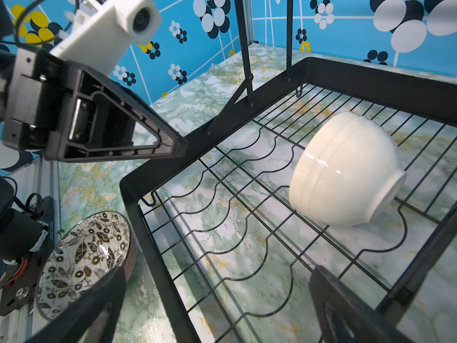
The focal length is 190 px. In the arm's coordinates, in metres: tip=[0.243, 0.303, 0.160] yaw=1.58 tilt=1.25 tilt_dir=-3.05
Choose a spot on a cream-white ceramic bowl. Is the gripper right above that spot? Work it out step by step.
Cream-white ceramic bowl: at (349, 175)
Where the gripper would land: (243, 325)
Offset right in the image ~ 0.107 m
Offset up in the image ~ 0.081 m
Image right, in the arm's axes = (cos(yaw), sin(yaw)) = (cos(1.58), sin(1.58)) = (-0.009, 1.000)
Image up, in the arm's axes = (-sin(yaw), cos(yaw)) = (-1.000, -0.009)
Move = offset right * image right + offset up * image up = 0.107 * (-0.009, 1.000) + 0.081 * (-1.000, -0.009) = (-0.082, 0.106) m
Goal = tip + move = (0.243, 0.303) + (-0.082, 0.106) = (0.161, 0.409) m
Distance to move = sqrt((-0.082)**2 + 0.106**2) = 0.134 m
Lined up (within 0.02 m)? 0.134 >= 0.02, so no
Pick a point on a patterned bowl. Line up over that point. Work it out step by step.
Patterned bowl: at (97, 245)
Where the gripper would land: (243, 325)
Offset right in the image ~ -0.205 m
Offset up in the image ~ 0.088 m
Image right, in the arm's axes = (cos(yaw), sin(yaw)) = (cos(1.58), sin(1.58)) = (-0.009, 1.000)
Image up, in the arm's axes = (-sin(yaw), cos(yaw)) = (-1.000, -0.009)
Move = offset right * image right + offset up * image up = -0.205 * (-0.009, 1.000) + 0.088 * (-1.000, -0.009) = (-0.086, -0.206) m
Goal = tip + move = (0.243, 0.303) + (-0.086, -0.206) = (0.157, 0.097) m
Distance to move = sqrt((-0.086)**2 + (-0.206)**2) = 0.223 m
Lined up before the move (within 0.02 m)? 0.223 >= 0.02, so no
